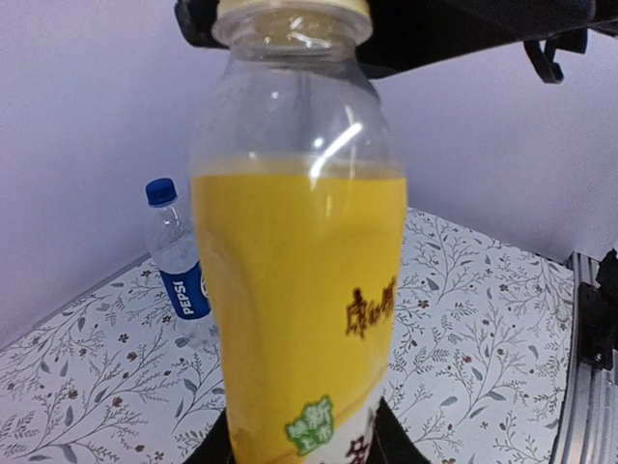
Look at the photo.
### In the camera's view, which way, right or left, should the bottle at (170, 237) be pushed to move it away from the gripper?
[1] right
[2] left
2

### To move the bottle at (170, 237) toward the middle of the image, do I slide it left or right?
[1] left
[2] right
2

